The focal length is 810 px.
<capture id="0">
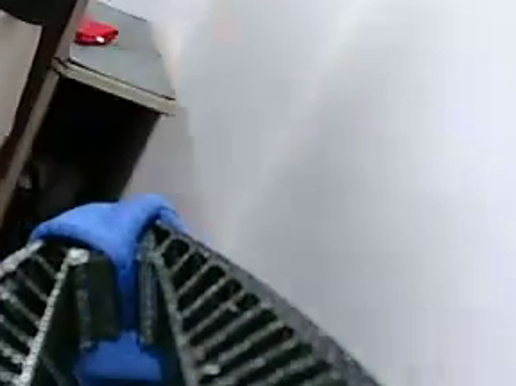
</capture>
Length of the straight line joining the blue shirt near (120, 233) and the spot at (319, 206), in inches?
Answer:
38.0 inches.
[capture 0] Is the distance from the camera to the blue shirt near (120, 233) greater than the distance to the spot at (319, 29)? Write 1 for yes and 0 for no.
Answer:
0
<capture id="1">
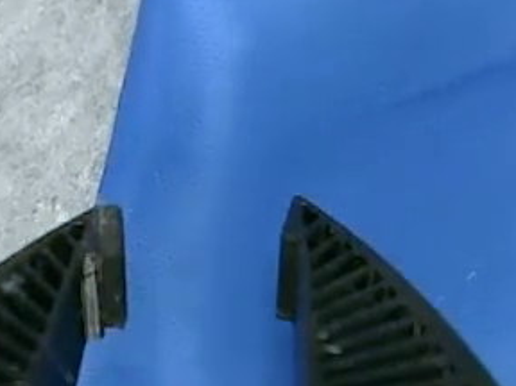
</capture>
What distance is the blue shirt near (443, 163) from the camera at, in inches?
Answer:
7.2 inches.
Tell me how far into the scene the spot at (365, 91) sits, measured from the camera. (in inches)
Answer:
6.9 inches.
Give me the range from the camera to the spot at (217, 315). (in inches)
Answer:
6.8 inches.
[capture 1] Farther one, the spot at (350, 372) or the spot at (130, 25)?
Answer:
The spot at (130, 25).
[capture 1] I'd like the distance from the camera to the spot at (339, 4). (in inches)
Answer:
6.6 inches.
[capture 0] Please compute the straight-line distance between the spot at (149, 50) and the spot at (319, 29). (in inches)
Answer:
20.0 inches.
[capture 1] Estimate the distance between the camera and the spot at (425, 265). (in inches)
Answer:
7.2 inches.
